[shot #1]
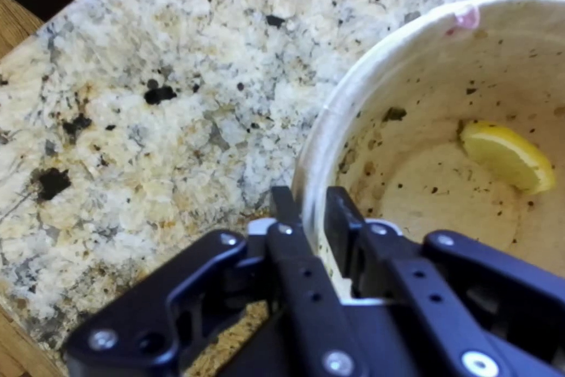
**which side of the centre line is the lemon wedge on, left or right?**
right

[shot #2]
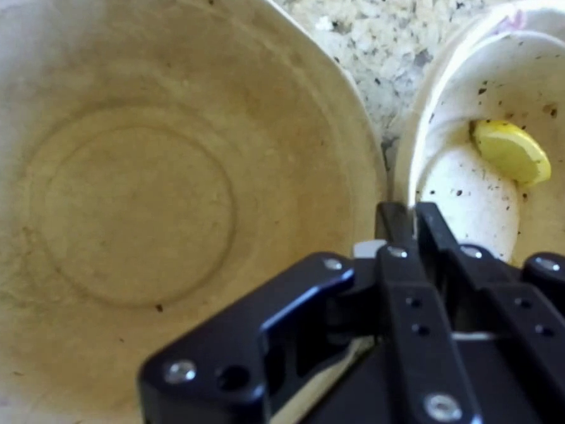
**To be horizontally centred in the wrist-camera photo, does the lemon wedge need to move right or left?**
left

